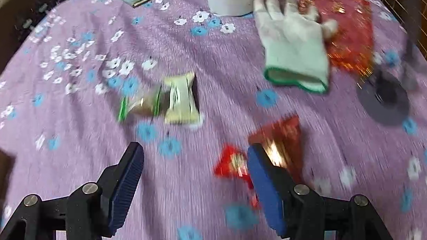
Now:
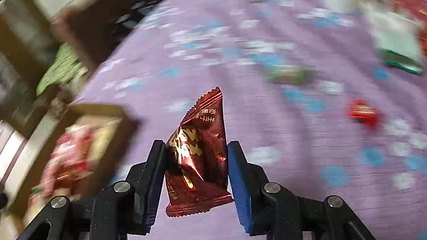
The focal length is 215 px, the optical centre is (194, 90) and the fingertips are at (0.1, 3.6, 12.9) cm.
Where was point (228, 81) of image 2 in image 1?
[81, 113]
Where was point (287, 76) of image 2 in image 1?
[139, 106]
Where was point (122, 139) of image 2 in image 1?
out of view
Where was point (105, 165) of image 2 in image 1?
out of view
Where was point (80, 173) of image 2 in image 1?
out of view
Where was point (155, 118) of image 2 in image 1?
[23, 156]
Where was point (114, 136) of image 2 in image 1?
out of view
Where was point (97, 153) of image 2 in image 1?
out of view
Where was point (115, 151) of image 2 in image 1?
out of view
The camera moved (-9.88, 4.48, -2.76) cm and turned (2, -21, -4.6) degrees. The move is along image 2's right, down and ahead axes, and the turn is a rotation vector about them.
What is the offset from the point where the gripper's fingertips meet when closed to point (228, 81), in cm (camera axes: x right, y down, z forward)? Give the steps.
Match in image 1: (81, 113)
Lens distortion: too large to triangulate
Depth ~ 31.1 cm
Right of the camera = (x - centre x) * depth / focal length = (228 - 194) * 31.1 / 215 = 4.9 cm
Down from the camera = (y - centre y) * depth / focal length = (81 - 90) * 31.1 / 215 = -1.3 cm
From the fingertips = (right, down, depth) - fingertips = (4.9, -1.3, 31.1) - (0.1, 3.6, 12.9) = (4.8, -4.9, 18.2) cm
Between the fingers? no
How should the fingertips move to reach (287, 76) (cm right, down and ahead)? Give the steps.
Match in image 1: (139, 106)
Lens distortion: too large to triangulate
Depth ~ 25.6 cm
Right of the camera ~ 11.9 cm
Down from the camera ~ -1.8 cm
From the fingertips = (right, down, depth) - fingertips = (11.9, -1.8, 25.6) - (0.1, 3.6, 12.9) = (11.8, -5.4, 12.7) cm
Between the fingers? no
